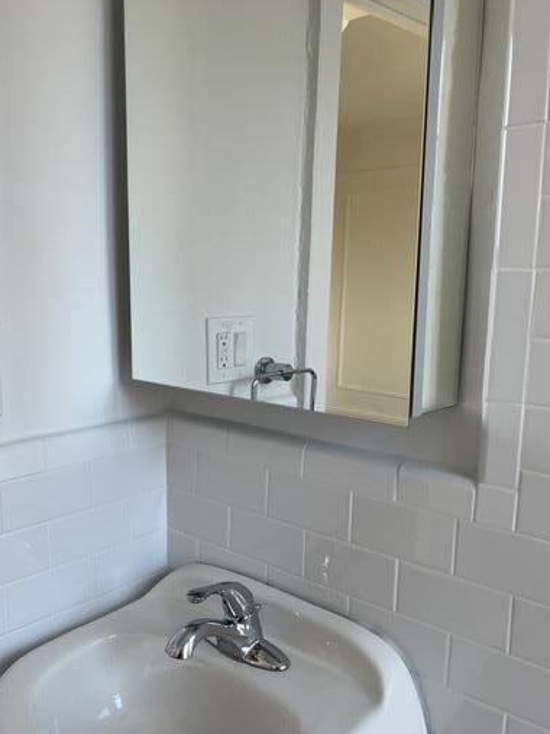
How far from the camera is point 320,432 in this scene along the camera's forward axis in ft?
3.68

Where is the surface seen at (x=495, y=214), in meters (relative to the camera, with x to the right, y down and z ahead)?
(0.29, -0.20, 0.89)

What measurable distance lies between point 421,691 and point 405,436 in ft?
1.26

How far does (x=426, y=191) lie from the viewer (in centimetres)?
86

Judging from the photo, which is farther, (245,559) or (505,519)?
(245,559)

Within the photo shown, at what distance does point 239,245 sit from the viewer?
113 centimetres

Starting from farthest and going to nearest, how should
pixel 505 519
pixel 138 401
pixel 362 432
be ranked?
pixel 138 401 → pixel 362 432 → pixel 505 519

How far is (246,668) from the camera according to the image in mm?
1069

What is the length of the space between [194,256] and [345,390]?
39 centimetres

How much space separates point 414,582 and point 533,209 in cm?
55

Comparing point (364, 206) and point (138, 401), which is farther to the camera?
point (138, 401)

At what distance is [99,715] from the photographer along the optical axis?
1.09 meters

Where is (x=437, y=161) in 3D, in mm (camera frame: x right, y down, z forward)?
(205, -258, 866)

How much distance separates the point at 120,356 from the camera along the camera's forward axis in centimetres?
125

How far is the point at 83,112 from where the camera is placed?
1135 mm

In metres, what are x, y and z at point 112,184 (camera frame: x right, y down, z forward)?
(-0.29, -0.32, 1.20)

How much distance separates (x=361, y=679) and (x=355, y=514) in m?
0.24

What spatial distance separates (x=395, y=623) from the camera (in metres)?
1.03

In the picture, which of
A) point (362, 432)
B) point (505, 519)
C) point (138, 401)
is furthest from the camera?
point (138, 401)

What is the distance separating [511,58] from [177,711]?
111 cm

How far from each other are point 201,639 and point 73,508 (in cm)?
36

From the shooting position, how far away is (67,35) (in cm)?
110
